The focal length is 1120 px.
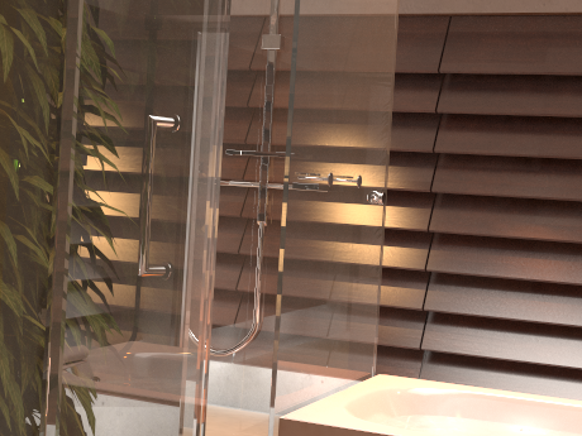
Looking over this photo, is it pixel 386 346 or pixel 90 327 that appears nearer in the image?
pixel 90 327

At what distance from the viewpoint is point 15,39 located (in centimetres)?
117

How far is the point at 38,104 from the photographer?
1158 mm

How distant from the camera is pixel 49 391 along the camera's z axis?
1.15m

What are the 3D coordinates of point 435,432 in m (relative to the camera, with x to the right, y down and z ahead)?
(0.44, 0.65, 3.41)

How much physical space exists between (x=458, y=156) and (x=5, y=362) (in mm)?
4417

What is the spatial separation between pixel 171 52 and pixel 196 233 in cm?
24

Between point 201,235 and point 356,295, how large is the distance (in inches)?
89.2

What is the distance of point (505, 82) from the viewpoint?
533cm

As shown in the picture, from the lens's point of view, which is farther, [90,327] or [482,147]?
[482,147]

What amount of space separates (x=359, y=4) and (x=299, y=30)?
51 centimetres

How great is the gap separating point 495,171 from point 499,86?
1.31 feet

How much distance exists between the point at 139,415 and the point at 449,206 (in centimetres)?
422

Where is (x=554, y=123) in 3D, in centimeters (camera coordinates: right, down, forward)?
(121, -44, 525)

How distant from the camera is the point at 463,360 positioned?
5.41m

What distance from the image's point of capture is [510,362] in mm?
5340

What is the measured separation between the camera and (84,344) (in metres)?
1.19

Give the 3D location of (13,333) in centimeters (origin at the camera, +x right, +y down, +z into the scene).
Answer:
(-29, 12, 117)

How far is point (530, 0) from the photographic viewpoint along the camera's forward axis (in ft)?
17.3

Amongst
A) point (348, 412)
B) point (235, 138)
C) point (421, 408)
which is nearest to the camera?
point (348, 412)

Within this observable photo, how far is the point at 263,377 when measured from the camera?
4056mm

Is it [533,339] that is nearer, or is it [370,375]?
[370,375]

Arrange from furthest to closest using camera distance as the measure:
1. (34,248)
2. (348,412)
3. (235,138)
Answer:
(235,138) > (348,412) > (34,248)
